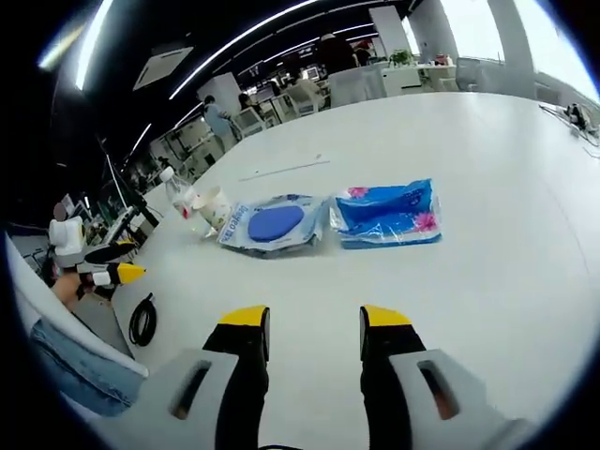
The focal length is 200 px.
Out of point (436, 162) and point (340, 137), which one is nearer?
point (436, 162)

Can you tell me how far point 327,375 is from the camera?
13.9 centimetres

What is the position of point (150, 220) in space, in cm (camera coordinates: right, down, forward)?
(-77.3, 0.8, 73.1)

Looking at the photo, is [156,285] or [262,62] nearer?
[156,285]

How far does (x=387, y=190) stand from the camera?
0.280 meters

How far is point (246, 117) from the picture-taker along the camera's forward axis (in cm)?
272.1

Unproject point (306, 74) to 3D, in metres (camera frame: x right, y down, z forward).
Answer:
(-0.064, -2.443, 2.694)

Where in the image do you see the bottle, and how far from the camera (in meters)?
(178, 202), 0.339 meters

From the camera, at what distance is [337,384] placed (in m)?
0.128

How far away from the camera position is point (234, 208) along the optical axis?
0.379 meters

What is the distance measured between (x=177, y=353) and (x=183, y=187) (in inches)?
12.29

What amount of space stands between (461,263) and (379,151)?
0.991 feet

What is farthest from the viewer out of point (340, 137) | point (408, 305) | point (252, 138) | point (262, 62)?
point (262, 62)

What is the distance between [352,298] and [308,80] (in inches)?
118.48

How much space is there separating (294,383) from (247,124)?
3.293 meters

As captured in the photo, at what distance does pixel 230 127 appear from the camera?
10.600 feet

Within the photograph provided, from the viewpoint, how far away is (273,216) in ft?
1.104

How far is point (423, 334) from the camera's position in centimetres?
13.4
